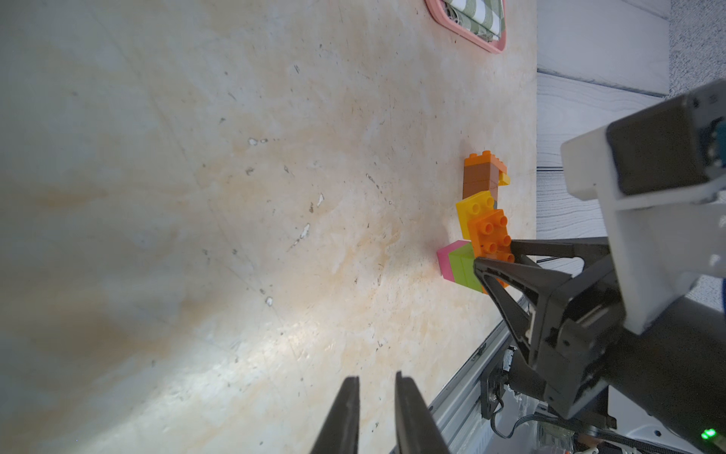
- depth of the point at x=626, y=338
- The point at x=626, y=338 sits about 12.2 cm away.
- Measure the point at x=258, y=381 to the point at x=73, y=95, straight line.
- It's about 13.4 cm.
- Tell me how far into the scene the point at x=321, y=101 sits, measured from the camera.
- Roughly 16.0 cm.
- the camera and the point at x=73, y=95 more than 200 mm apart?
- No
